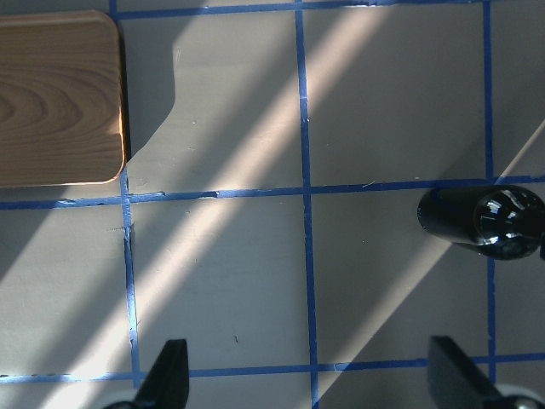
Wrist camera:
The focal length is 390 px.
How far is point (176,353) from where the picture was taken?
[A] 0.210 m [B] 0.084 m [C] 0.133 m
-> C
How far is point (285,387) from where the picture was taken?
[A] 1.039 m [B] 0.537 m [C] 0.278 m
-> B
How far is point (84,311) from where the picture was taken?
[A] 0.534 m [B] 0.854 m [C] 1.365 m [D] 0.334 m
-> A
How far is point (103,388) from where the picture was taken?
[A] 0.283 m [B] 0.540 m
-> B
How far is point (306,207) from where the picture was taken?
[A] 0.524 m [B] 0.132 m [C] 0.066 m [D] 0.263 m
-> A
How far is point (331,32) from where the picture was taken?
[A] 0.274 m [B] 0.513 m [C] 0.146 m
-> B
